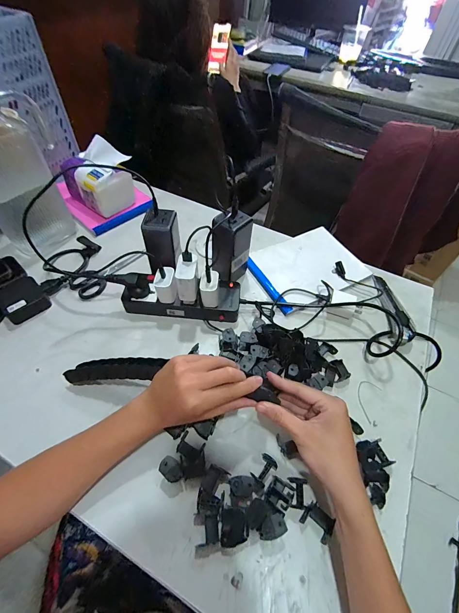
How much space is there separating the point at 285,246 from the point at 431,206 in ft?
1.169

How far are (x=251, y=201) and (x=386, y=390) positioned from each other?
111.0cm

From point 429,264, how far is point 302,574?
169.8 centimetres

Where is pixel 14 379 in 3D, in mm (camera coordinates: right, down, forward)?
(-329, 111, 433)

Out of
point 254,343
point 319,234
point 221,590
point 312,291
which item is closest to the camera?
point 221,590

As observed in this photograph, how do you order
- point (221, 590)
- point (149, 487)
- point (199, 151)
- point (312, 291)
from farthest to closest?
point (199, 151) → point (312, 291) → point (149, 487) → point (221, 590)

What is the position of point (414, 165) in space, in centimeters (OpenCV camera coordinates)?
(40.8, -31.0, 62.5)

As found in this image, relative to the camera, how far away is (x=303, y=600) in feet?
0.990

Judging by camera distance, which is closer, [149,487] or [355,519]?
[355,519]

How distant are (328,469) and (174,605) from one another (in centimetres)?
39.2

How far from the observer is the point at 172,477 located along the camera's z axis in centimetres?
33.8

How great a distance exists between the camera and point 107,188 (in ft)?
2.026

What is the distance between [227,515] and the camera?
0.331 metres

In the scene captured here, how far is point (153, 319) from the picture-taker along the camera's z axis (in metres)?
0.503

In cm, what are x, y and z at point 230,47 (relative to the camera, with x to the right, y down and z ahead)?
(0.5, -102.6, 112.4)

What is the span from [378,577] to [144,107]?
120.0 cm

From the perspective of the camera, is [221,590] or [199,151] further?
[199,151]

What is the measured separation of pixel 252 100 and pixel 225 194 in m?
0.523

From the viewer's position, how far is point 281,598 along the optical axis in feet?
0.989

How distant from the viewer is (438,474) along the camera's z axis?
44.25 inches

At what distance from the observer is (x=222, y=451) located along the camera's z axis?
382mm

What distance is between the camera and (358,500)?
278 mm

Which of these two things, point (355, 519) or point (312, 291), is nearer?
point (355, 519)
